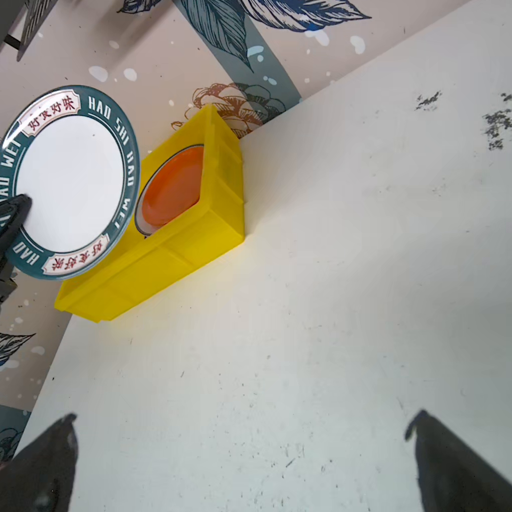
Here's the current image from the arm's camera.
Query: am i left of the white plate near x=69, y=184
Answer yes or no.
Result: No.
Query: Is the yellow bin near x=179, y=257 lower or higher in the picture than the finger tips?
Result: In the picture, the yellow bin near x=179, y=257 appears higher than the finger tips.
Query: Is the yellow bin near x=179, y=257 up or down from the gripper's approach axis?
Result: It's down in the gripper's frame.
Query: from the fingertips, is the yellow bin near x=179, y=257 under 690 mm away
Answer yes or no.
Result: Yes.
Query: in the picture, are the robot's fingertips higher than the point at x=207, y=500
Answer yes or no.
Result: Yes.
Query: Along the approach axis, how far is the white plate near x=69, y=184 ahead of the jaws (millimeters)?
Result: 264 mm from the fingertips.
